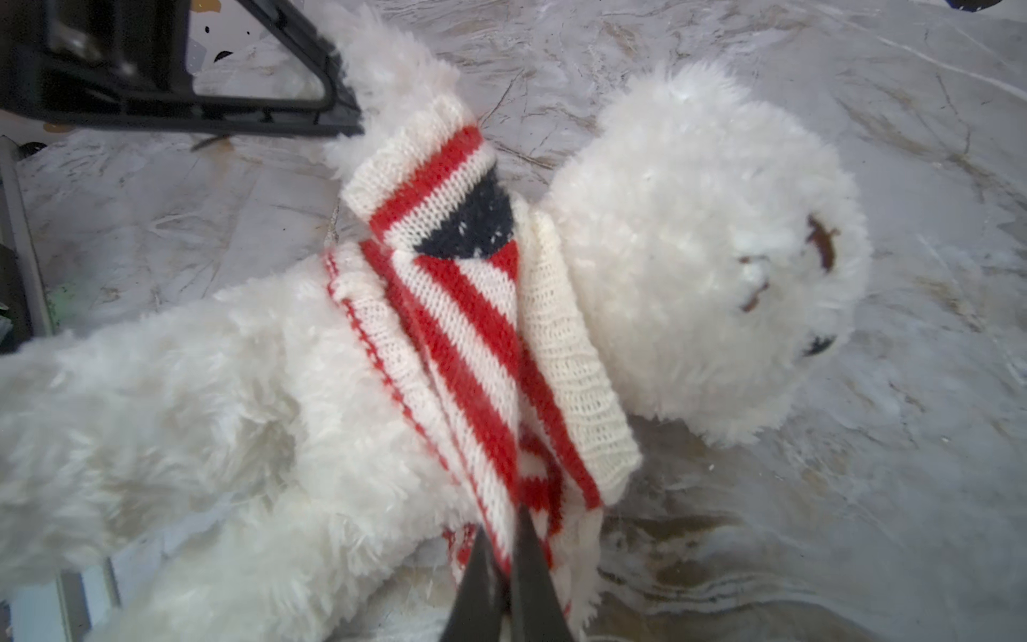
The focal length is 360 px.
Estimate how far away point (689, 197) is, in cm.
9.7
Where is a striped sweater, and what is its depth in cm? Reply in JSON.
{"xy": [472, 333], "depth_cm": 9.2}
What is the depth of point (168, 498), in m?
0.105
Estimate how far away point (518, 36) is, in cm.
37.8
